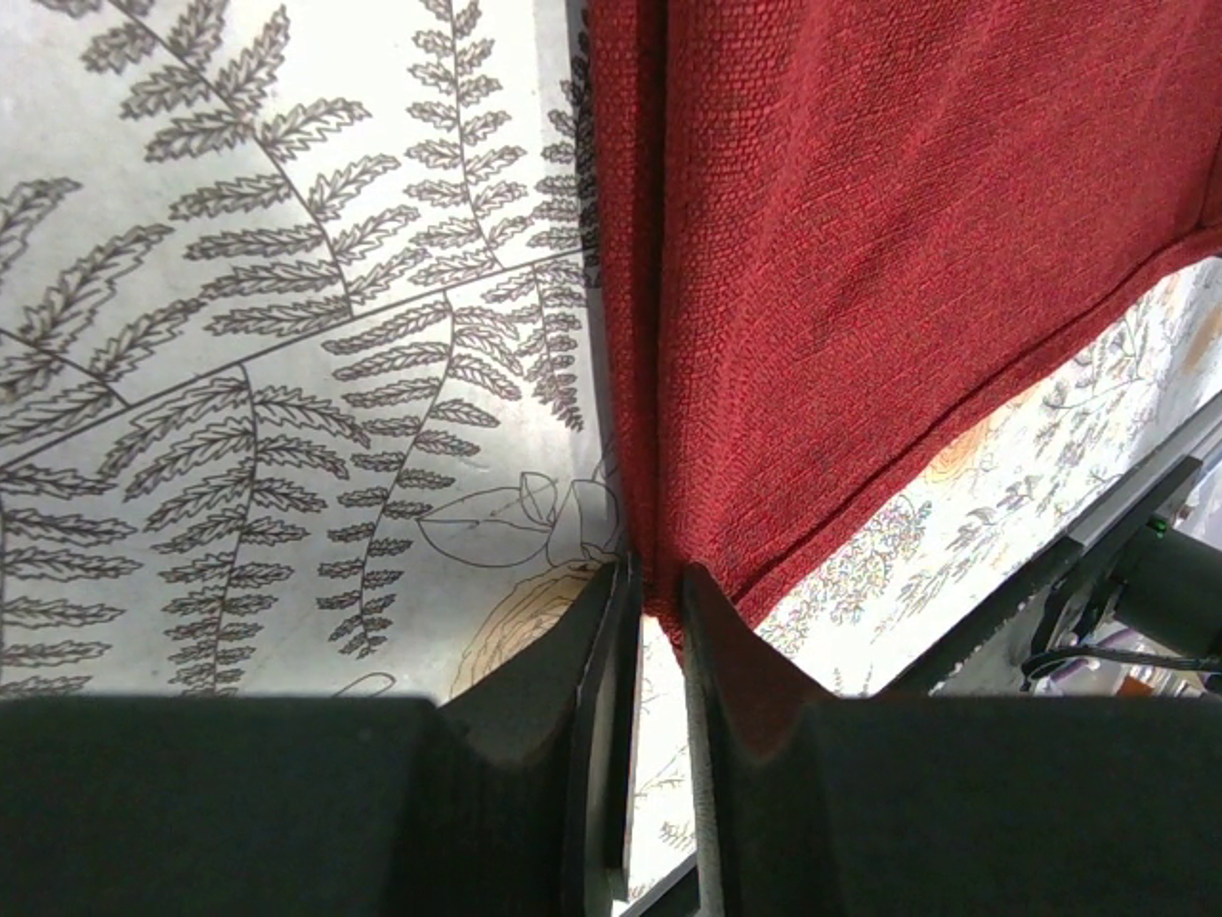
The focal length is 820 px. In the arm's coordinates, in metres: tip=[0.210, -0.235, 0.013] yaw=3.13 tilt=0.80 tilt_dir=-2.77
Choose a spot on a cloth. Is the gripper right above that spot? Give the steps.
Cloth: at (913, 180)
Going straight down, the gripper lands at: (654, 570)
Error right in the image: about 0.068 m
Error up in the image: about 0.057 m
Image right, in the arm's axes = (cos(yaw), sin(yaw)) = (cos(3.13), sin(3.13)) = (-1.000, 0.012)
Image up, in the arm's axes = (-sin(yaw), cos(yaw)) = (-0.012, -1.000)
Move = error right * image right + error up * image up = 0.068 * (-1.000, 0.012) + 0.057 * (-0.012, -1.000) = (-0.069, -0.056) m
Target = tip + move = (0.210, -0.235) + (-0.069, -0.056) = (0.141, -0.291) m
Distance to move = sqrt((-0.069)^2 + (-0.056)^2) = 0.089 m
Lined up (within 0.02 m)? 0.089 >= 0.02, so no
